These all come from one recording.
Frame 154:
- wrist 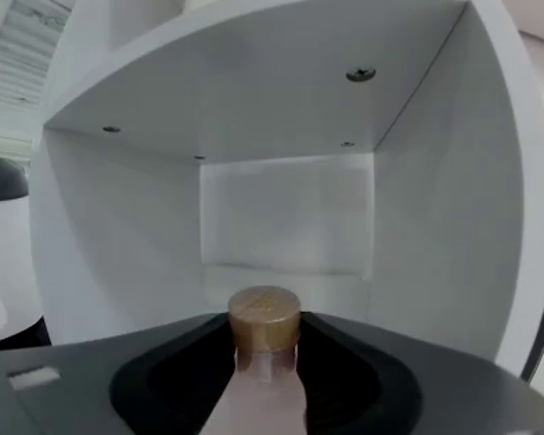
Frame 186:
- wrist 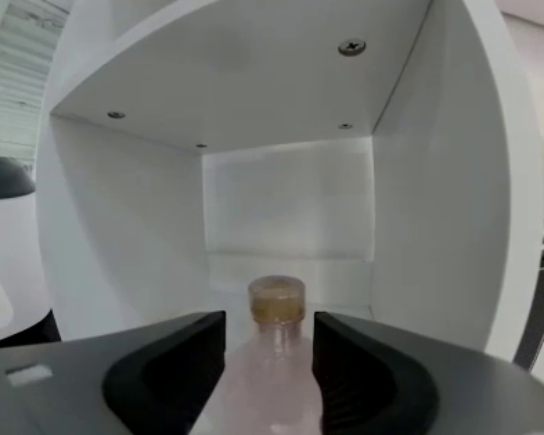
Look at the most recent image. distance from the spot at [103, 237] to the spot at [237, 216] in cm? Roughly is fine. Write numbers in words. Eighteen centimetres.
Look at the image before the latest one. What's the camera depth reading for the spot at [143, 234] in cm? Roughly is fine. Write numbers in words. Twenty-two centimetres.
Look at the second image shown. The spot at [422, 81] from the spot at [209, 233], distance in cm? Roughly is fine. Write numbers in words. Thirty-two centimetres.
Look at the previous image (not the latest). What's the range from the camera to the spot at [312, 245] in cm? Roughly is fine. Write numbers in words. Twenty-seven centimetres.
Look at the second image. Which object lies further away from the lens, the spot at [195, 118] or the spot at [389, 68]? The spot at [195, 118].
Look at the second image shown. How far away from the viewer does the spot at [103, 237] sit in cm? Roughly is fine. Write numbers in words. Eighteen centimetres.
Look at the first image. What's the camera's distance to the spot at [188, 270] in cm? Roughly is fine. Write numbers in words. Thirty centimetres.
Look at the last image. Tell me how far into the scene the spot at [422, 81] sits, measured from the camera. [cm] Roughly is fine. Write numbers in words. Ten centimetres.
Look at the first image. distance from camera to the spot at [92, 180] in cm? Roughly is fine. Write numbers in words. Sixteen centimetres.
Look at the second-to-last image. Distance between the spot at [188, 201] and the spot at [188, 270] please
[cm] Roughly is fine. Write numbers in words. Ten centimetres.
